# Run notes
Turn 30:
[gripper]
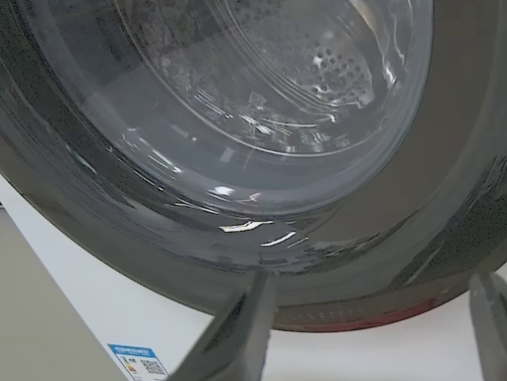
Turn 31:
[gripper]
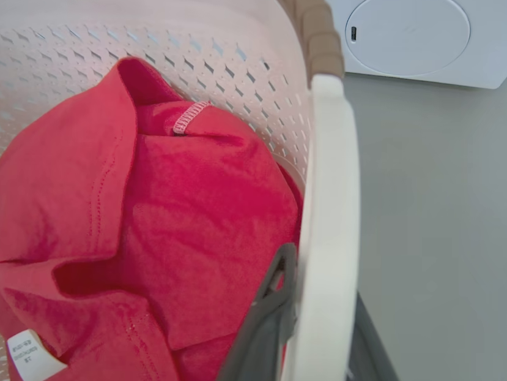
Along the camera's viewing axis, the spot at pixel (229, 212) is 15.6 centimeters out.
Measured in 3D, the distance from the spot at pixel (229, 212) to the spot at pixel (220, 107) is 7.3 centimeters.
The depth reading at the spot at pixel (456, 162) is 20.9 centimeters.
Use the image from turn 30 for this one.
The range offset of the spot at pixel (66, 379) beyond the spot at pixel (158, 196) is 42.1 centimeters.
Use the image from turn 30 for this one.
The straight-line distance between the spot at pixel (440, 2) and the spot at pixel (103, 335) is 54.3 centimeters.
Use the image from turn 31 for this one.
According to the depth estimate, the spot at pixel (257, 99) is 17.9 centimeters from the camera.
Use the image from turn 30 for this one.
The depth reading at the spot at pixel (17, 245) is 140.8 centimeters.
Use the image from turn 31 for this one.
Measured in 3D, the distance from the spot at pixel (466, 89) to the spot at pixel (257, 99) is 17.2 centimeters.
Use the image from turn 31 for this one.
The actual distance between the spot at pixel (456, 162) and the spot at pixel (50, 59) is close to 28.4 centimeters.
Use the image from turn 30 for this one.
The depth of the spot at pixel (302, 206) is 40.0 centimeters.
